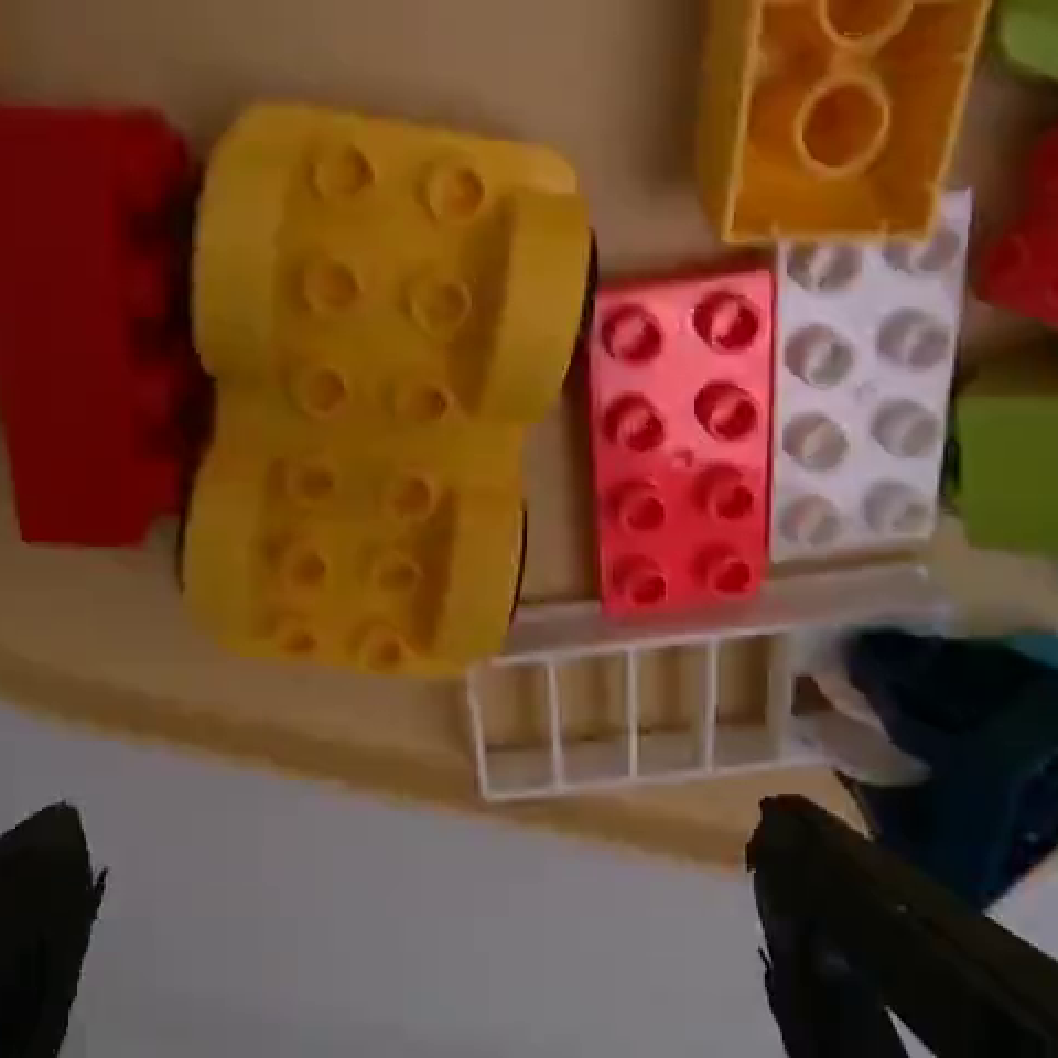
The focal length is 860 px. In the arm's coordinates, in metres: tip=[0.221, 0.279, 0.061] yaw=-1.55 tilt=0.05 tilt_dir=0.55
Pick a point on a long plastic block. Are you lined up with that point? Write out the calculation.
Long plastic block: pixel (871, 314)
Going straight down, the gripper lands at: (434, 608)
Offset right in the image: about 0.073 m
Offset up in the image: about 0.045 m
Image right, in the arm's axes = (cos(yaw), sin(yaw)) = (cos(-1.55), sin(-1.55)) = (0.021, -1.000)
Image up, in the arm's axes = (-sin(yaw), cos(yaw)) = (1.000, 0.021)
Move = offset right * image right + offset up * image up = 0.073 * (0.021, -1.000) + 0.045 * (1.000, 0.021) = (0.047, -0.072) m
Target = tip + move = (0.221, 0.279) + (0.047, -0.072) = (0.268, 0.207) m
Distance to move = sqrt(0.047^2 + (-0.072)^2) = 0.086 m
Lined up (within 0.02 m)? 0.086 >= 0.02, so no
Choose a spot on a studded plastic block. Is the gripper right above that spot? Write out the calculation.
Studded plastic block: pixel (391, 274)
Going straight down, the gripper lands at: (434, 608)
Offset right in the image: about -0.007 m
Offset up in the image: about 0.054 m
Image right, in the arm's axes = (cos(yaw), sin(yaw)) = (cos(-1.55), sin(-1.55)) = (0.021, -1.000)
Image up, in the arm's axes = (-sin(yaw), cos(yaw)) = (1.000, 0.021)
Move = offset right * image right + offset up * image up = -0.007 * (0.021, -1.000) + 0.054 * (1.000, 0.021) = (0.054, 0.008) m
Target = tip + move = (0.221, 0.279) + (0.054, 0.008) = (0.275, 0.287) m
Distance to move = sqrt(0.054^2 + 0.008^2) = 0.055 m
Lined up (within 0.02 m)? 0.055 >= 0.02, so no
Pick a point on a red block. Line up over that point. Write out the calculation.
Red block: pixel (78, 197)
Going straight down, the gripper lands at: (434, 608)
Offset right in the image: about -0.050 m
Offset up in the image: about 0.065 m
Image right, in the arm's axes = (cos(yaw), sin(yaw)) = (cos(-1.55), sin(-1.55)) = (0.021, -1.000)
Image up, in the arm's axes = (-sin(yaw), cos(yaw)) = (1.000, 0.021)
Move = offset right * image right + offset up * image up = -0.050 * (0.021, -1.000) + 0.065 * (1.000, 0.021) = (0.064, 0.051) m
Target = tip + move = (0.221, 0.279) + (0.064, 0.051) = (0.285, 0.330) m
Distance to move = sqrt(0.064^2 + 0.051^2) = 0.082 m
Lined up already (within 0.02 m)? 0.082 >= 0.02, so no
